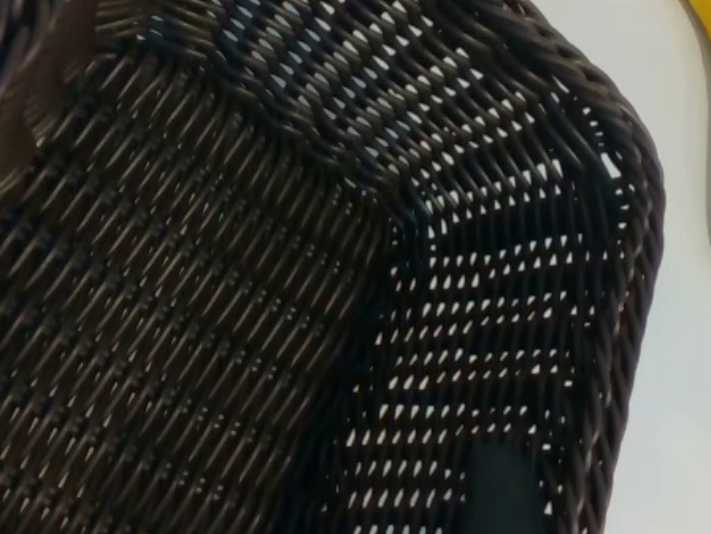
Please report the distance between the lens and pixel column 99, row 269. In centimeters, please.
28.1 centimeters.

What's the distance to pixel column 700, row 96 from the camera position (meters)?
0.469 meters.

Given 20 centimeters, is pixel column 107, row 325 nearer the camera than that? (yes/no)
No.

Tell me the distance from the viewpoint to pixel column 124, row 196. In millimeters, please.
290 millimeters.

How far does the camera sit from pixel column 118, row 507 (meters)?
0.272 meters.

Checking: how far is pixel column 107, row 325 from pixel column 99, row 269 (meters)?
0.019 meters.

